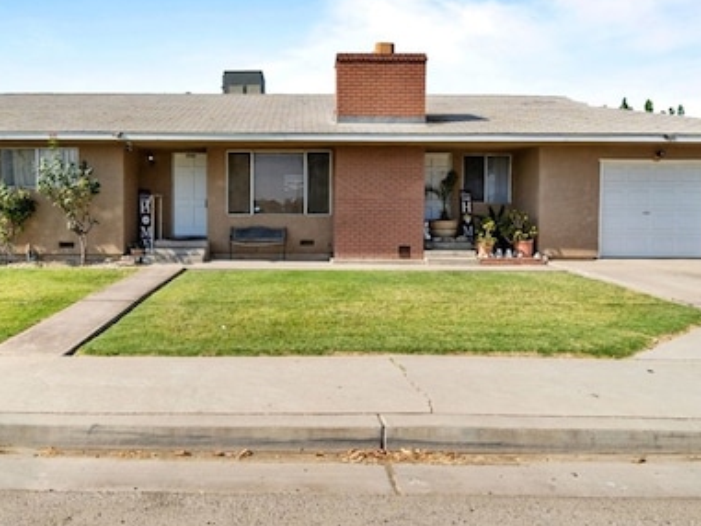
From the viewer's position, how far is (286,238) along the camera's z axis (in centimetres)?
1417

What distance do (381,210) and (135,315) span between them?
7185 mm

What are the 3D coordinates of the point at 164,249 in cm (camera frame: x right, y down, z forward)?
(-414, -31, 1342)

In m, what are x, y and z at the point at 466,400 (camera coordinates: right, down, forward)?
(0.86, 1.03, 4.92)

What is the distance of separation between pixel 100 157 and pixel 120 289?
188 inches

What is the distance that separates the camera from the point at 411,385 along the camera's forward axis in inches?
206

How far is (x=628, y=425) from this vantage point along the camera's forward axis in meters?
4.57

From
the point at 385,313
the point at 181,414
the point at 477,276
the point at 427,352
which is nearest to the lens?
the point at 181,414

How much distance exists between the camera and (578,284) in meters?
10.9

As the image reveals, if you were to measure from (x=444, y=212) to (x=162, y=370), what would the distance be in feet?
35.4

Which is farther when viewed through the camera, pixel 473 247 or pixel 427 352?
pixel 473 247

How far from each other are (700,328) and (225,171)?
9.65 metres

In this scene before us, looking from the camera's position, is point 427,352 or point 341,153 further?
point 341,153

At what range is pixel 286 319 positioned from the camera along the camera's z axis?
7.57 metres

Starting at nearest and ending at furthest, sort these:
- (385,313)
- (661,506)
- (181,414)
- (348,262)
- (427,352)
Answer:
1. (661,506)
2. (181,414)
3. (427,352)
4. (385,313)
5. (348,262)

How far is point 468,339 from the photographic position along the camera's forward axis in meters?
6.75

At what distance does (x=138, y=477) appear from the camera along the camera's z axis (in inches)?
150

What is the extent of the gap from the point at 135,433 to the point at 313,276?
7246 mm

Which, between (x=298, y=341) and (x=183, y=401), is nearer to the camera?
(x=183, y=401)

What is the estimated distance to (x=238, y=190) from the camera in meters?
14.0

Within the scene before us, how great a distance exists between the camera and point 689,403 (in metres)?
5.08

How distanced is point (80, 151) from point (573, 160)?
10944 mm

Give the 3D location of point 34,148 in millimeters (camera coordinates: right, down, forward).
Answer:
(-7059, -2554, 13043)
